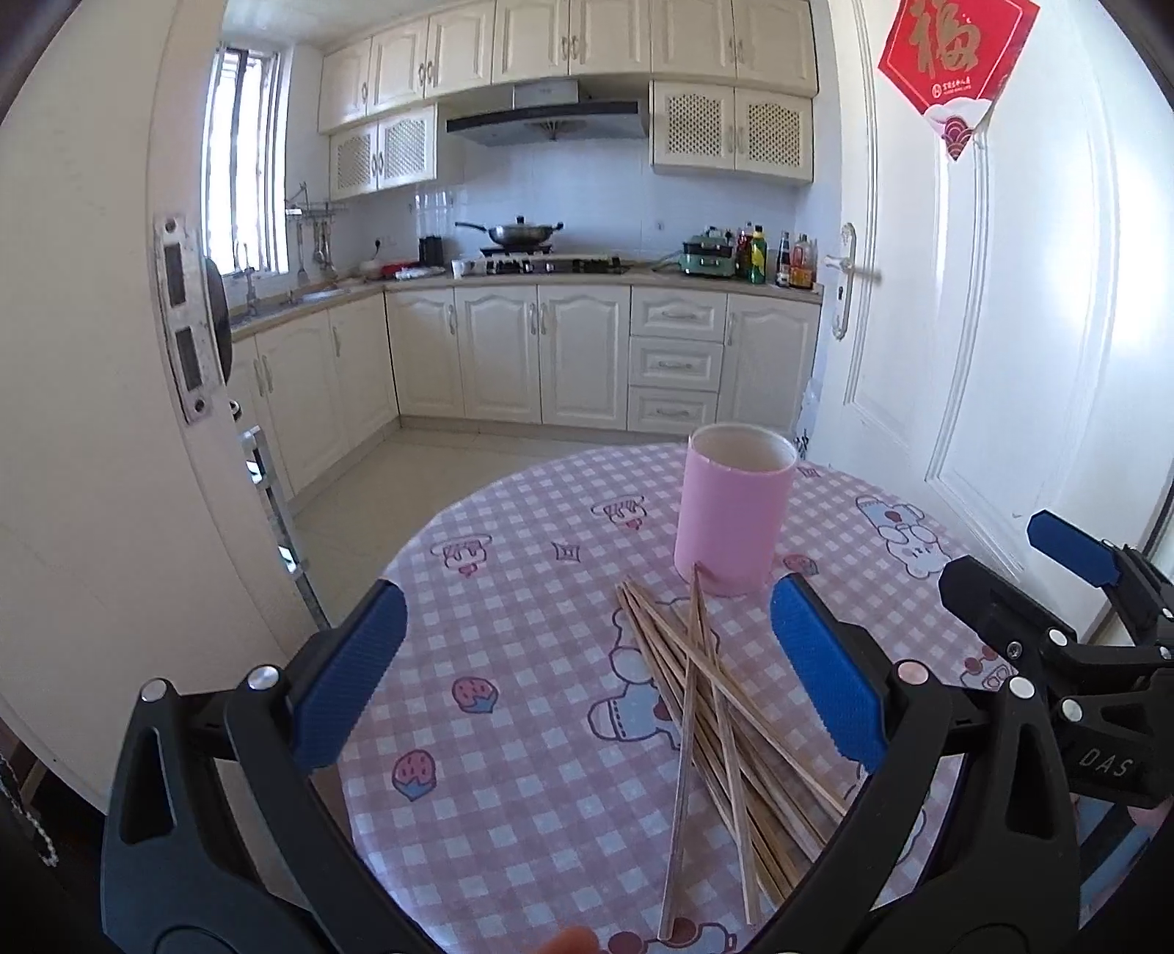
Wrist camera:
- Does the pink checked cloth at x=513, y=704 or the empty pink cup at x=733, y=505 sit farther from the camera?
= empty pink cup
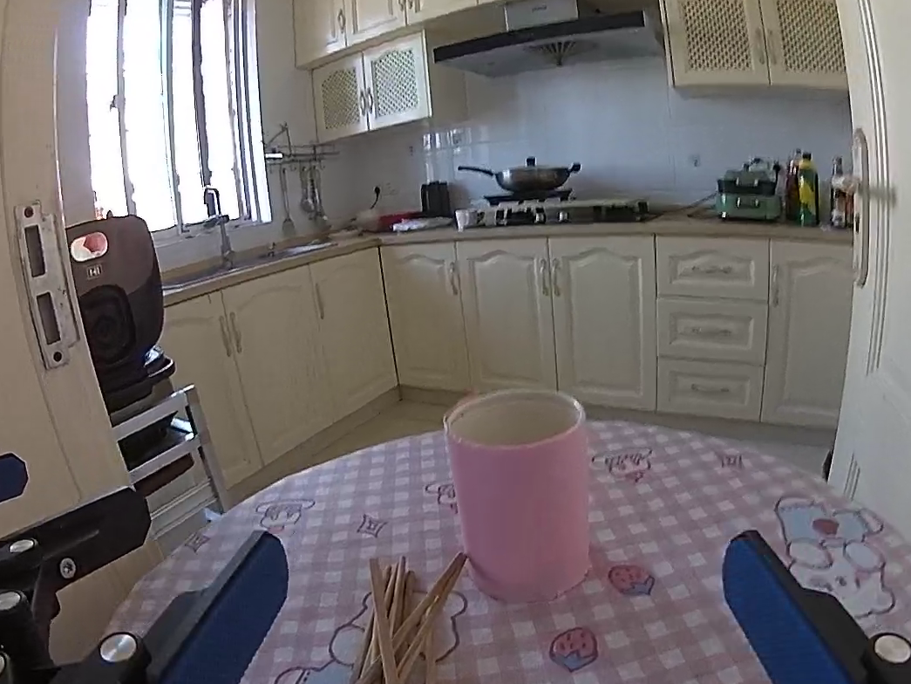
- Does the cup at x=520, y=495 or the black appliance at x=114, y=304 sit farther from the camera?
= black appliance
